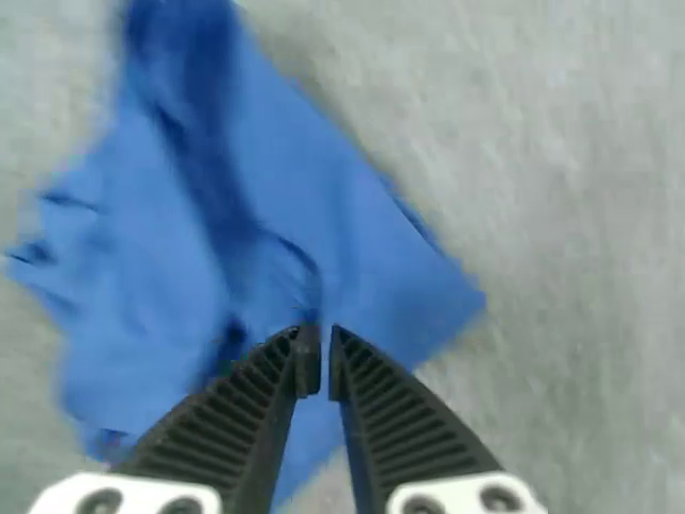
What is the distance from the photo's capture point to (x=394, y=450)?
8.6 cm

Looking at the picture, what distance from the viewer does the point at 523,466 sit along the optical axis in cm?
22.1

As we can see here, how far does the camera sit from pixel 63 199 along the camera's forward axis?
0.185 meters

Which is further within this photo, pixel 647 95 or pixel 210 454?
pixel 647 95

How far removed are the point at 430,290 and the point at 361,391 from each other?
0.106 metres

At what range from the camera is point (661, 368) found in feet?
0.731

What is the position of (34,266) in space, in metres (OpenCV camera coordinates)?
(-0.122, 0.003, 0.186)

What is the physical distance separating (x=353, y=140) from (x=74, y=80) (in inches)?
4.22

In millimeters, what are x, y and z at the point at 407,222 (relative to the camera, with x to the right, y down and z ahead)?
(23, -15, 201)

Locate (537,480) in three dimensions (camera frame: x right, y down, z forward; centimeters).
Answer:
(8.5, 10.2, 22.3)

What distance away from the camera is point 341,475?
211 mm

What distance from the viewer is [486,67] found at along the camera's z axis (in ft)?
0.649

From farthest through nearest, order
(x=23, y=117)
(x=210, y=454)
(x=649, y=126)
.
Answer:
(x=649, y=126) → (x=23, y=117) → (x=210, y=454)

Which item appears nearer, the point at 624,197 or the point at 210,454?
the point at 210,454

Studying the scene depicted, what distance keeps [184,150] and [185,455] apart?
134mm

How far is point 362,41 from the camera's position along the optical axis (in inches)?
7.53

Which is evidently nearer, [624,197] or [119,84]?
[119,84]

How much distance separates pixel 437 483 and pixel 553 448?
17.3cm

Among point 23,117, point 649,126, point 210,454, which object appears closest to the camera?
point 210,454

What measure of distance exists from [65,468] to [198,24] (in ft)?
0.607

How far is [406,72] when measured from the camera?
0.638ft

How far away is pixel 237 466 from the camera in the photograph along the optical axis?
0.271 ft
